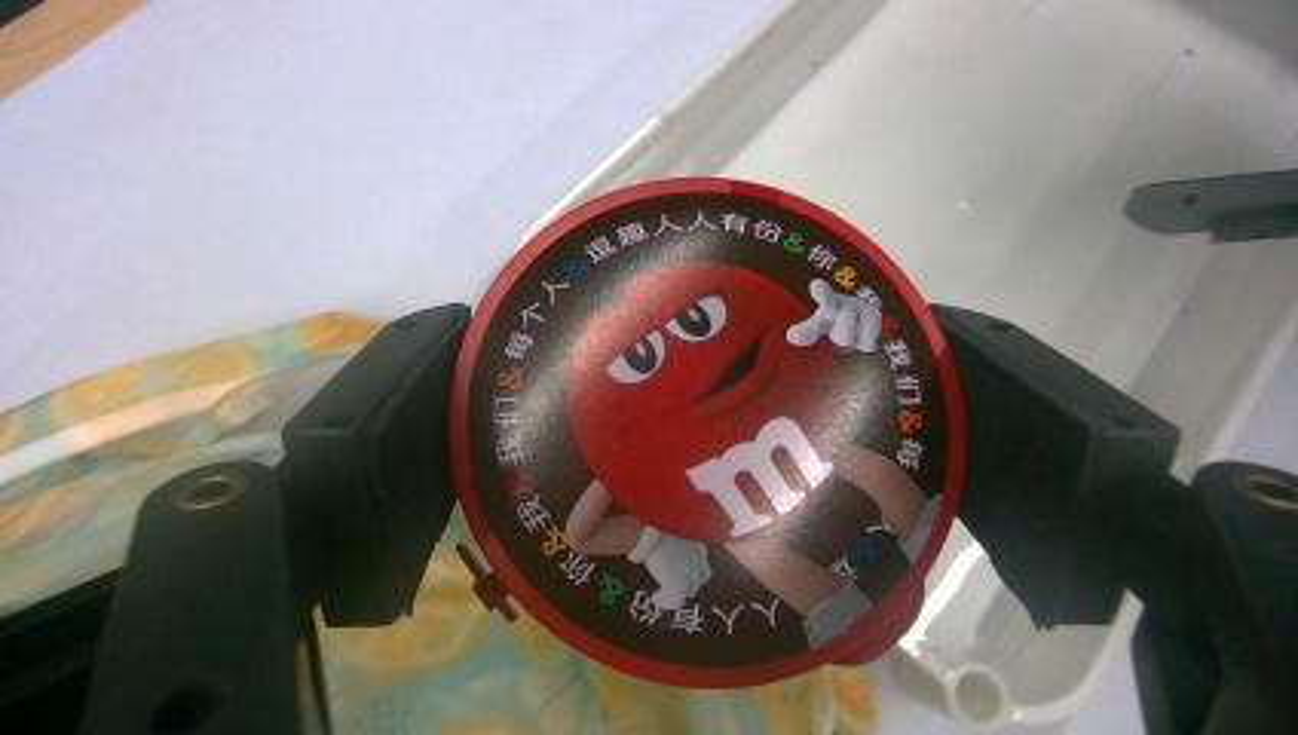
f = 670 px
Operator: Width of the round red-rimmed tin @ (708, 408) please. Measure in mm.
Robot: About 67 mm.
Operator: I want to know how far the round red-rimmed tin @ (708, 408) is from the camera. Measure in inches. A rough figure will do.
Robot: About 3 in.
